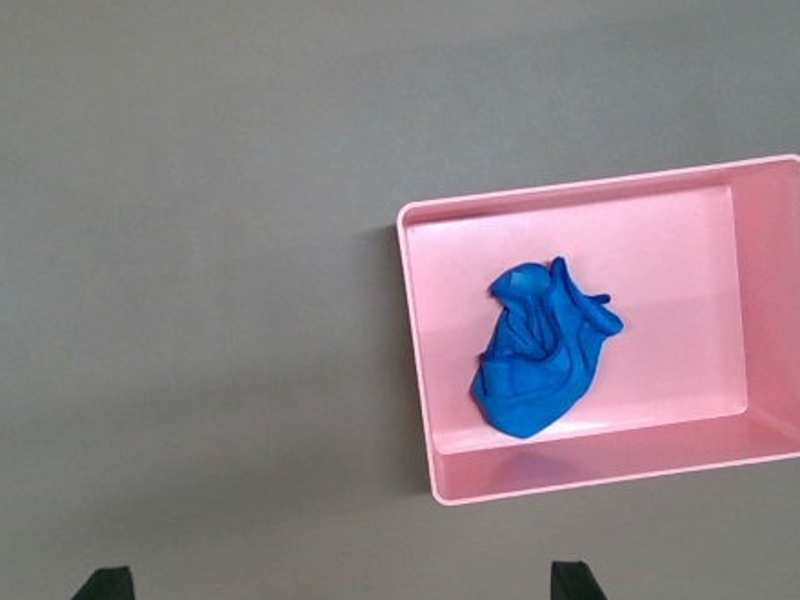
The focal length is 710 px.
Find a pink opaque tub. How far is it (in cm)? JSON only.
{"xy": [699, 253], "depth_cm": 63.7}
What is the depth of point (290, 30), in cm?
60.9
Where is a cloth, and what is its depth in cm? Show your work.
Pixel: (540, 359)
Opposite edges: (491, 423), (571, 281)
Span in the image = √((571 - 491)² + (423 - 281)²) = 163 px
Actual span ≈ 14.7 cm
Depth = focal length · actual span / span in the image = 710 · 14.7 / 163 = 64.0 cm
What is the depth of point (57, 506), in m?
0.657
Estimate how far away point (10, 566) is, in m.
0.664
